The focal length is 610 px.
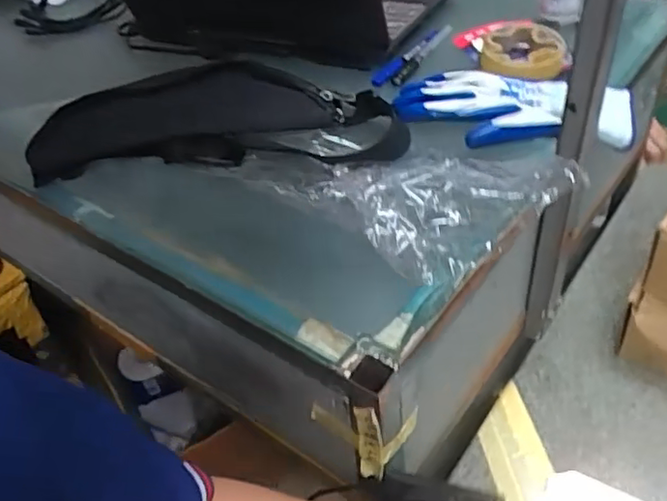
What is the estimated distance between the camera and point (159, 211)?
545 millimetres

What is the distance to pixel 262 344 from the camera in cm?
43.8

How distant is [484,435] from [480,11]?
50.2 centimetres

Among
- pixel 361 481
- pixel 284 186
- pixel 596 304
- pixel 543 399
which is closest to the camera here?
pixel 361 481

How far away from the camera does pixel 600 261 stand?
747mm

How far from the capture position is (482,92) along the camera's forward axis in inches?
22.44

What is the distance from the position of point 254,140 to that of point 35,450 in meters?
0.347

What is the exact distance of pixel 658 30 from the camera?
697 mm

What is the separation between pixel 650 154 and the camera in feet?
3.085

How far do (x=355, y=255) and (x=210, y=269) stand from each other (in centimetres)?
12.4

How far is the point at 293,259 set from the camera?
20.92 inches

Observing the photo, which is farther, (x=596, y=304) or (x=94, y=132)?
(x=596, y=304)

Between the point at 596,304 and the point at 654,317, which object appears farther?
the point at 596,304

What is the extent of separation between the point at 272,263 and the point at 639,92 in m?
0.478

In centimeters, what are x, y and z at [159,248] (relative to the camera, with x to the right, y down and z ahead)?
(-13.8, -0.2, 48.3)

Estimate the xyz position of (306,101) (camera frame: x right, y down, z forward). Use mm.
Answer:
(-25, -142, 579)

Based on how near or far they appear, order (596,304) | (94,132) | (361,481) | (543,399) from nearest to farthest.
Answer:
(361,481) < (94,132) < (543,399) < (596,304)

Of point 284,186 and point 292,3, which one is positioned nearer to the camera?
point 284,186

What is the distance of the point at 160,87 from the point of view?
23.11 inches

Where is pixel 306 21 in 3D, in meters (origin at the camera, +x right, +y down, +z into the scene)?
(-0.030, -0.254, 0.680)

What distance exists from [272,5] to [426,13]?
18.5cm

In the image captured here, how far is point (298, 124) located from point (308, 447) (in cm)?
29.1

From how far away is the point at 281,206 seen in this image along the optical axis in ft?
1.657
